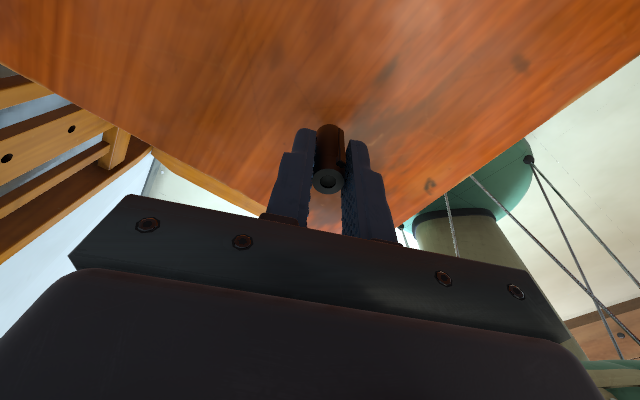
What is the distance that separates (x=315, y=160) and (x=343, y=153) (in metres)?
0.014

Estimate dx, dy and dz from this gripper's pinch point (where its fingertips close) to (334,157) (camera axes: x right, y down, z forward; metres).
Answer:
(0.002, 0.008, -0.021)

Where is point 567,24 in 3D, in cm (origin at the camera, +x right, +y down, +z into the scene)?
(12.9, -9.1, 13.6)

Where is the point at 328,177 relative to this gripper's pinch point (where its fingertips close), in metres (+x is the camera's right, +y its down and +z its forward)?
(-0.001, 0.018, -0.023)

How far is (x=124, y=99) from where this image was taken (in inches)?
6.69

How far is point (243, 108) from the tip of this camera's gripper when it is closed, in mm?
67

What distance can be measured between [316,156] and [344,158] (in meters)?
0.016

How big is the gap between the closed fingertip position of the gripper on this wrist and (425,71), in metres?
0.073

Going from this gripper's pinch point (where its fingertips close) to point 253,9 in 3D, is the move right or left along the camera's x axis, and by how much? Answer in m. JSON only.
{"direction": "left", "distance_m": 0.040}

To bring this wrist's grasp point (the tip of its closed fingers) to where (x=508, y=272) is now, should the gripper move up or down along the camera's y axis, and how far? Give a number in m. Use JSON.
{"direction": "down", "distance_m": 0.049}

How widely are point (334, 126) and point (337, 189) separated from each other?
0.152 ft

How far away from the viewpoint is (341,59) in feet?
0.492

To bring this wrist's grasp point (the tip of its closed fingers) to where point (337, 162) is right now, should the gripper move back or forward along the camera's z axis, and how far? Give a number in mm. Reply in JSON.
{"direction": "back", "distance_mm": 27}

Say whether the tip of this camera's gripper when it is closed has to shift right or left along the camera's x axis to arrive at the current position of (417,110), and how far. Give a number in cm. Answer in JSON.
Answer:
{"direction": "right", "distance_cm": 5.7}

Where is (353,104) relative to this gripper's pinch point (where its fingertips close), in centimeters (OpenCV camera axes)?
(1.6, -3.2, 1.7)

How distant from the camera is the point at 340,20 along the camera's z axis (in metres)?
0.138

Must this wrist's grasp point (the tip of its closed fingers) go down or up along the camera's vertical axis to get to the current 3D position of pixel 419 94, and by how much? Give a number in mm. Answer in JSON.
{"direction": "up", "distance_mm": 36}

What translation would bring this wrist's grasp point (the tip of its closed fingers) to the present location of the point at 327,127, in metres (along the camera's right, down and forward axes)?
(-0.001, -0.014, 0.003)

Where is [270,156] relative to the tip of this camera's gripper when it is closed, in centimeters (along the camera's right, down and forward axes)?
(-4.2, -0.4, 4.4)

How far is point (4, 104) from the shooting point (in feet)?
0.773
